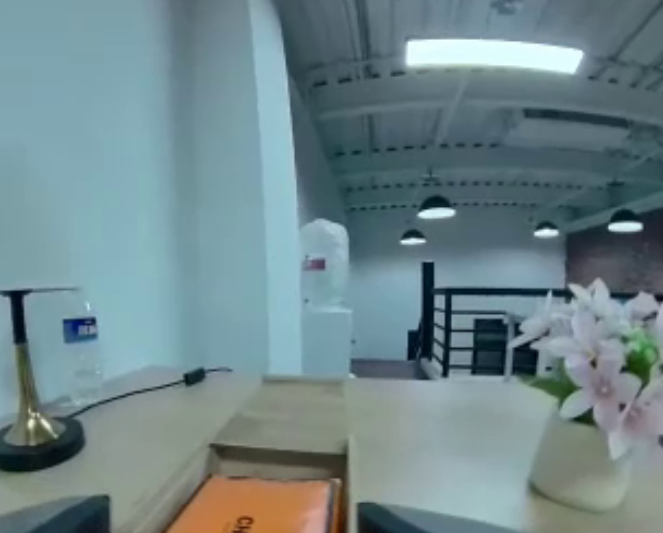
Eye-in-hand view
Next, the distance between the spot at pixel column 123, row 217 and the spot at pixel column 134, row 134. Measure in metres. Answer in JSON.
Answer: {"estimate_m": 0.240}
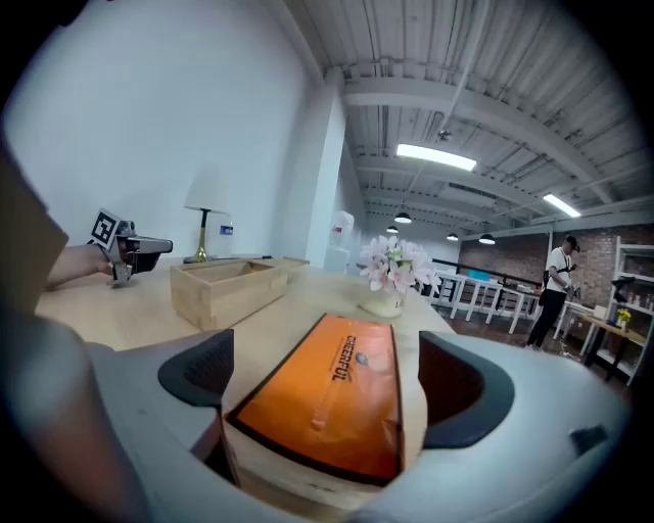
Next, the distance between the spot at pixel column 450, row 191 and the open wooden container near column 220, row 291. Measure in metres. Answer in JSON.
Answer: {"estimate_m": 3.980}
